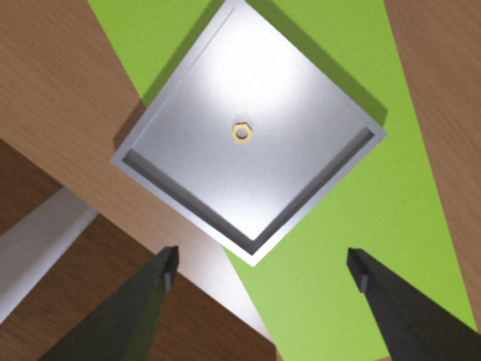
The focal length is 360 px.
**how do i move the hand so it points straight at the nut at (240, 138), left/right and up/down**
1.1 cm to the left; 1.2 cm up

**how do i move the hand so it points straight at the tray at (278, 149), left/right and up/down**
2.3 cm to the right; 0.1 cm up

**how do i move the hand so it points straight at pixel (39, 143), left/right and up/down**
19.7 cm to the left; 0.3 cm up

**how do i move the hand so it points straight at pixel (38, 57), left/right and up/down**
18.2 cm to the left; 7.9 cm up

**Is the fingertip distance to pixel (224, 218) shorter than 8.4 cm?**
Nope

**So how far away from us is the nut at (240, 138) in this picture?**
~31.7 cm

